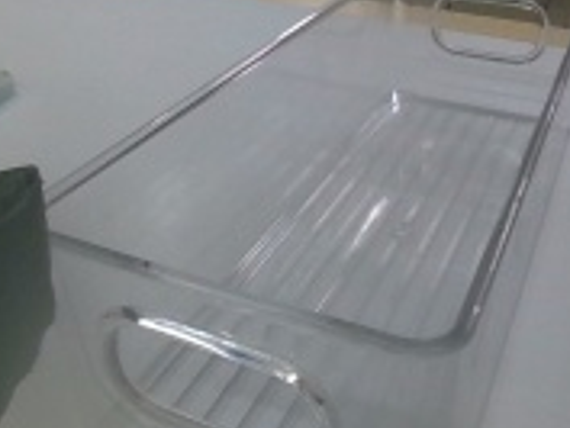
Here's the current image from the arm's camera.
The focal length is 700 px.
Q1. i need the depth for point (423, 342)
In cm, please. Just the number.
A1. 12.1

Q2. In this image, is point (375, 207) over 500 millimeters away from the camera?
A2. Nope

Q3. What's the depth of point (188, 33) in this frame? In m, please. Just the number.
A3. 0.456

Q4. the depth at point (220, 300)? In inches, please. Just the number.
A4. 5.3

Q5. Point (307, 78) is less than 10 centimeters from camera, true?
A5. Nope

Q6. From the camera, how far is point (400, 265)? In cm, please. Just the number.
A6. 25.6

